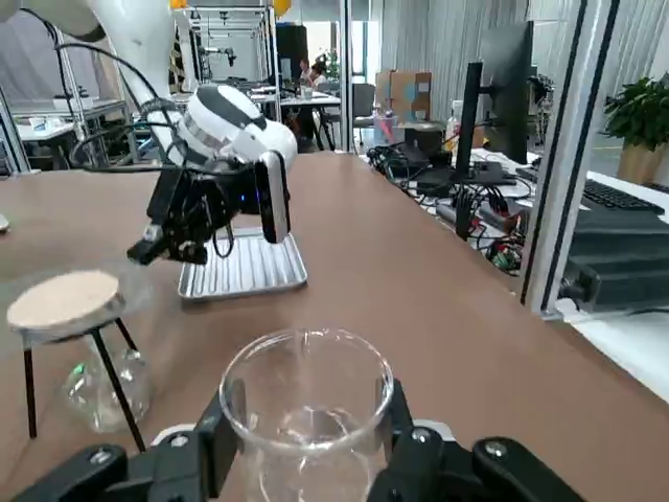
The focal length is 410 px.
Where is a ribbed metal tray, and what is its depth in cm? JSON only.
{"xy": [261, 267], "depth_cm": 69.3}
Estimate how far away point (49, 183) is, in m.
1.258
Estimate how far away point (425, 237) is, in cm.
81.1
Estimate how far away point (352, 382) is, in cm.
17.3
